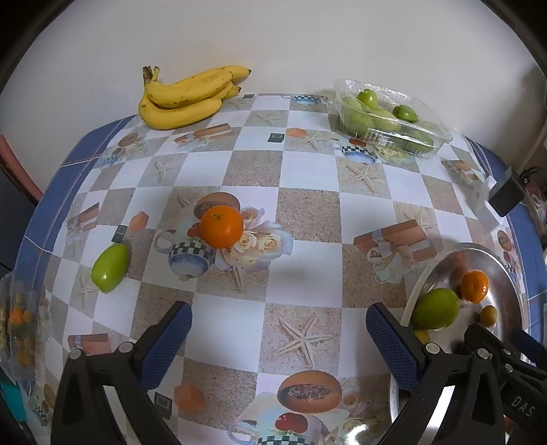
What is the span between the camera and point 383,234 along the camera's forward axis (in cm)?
19.5

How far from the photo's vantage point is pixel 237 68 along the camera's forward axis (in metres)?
0.278

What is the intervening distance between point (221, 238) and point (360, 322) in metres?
0.139

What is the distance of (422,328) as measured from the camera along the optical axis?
0.451 feet

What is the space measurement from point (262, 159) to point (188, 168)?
0.323 ft

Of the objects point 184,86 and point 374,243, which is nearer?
point 374,243

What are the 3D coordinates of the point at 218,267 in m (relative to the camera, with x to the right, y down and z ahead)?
(-0.054, 0.025, 0.188)

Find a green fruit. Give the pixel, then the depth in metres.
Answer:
(110,267), 0.160 metres

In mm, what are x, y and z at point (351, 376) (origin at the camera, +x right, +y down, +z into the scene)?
(62, 112, 140)

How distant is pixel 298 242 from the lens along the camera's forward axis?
7.70 inches

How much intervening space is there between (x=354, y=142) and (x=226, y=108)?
0.762 feet

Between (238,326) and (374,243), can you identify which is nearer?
(238,326)

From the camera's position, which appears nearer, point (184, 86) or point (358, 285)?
point (358, 285)

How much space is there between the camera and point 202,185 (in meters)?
0.231

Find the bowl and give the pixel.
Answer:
[506, 274]

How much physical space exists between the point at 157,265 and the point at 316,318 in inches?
6.38

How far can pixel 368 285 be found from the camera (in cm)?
17.5

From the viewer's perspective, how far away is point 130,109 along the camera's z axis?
0.348 m

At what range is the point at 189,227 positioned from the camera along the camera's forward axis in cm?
20.8
